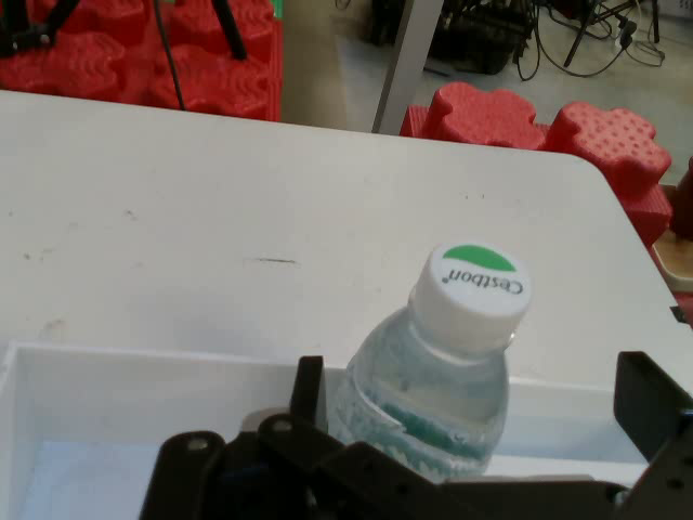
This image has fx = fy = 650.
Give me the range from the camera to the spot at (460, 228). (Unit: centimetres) Depth: 50.8 centimetres.
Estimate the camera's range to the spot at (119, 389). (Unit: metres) It's about 0.297 metres away.
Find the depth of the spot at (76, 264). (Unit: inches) 16.2 inches from the camera.
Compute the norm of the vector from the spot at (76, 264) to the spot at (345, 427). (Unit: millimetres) 254 millimetres or so.
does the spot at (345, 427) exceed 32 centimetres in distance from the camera no
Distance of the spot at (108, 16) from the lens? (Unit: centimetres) I'd say 73.4 centimetres.
